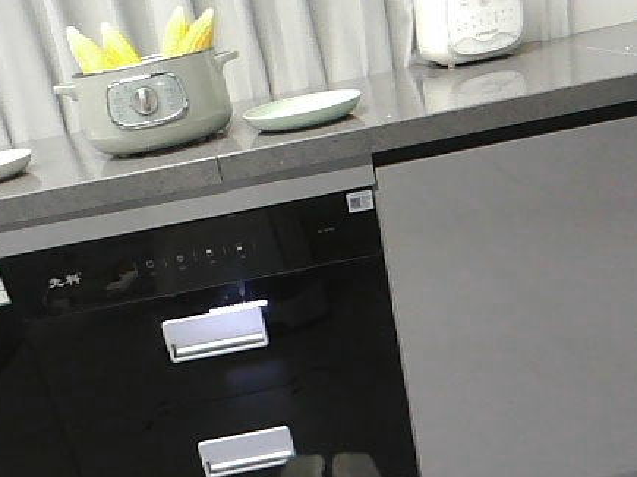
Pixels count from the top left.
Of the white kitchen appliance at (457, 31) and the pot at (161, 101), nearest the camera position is the pot.
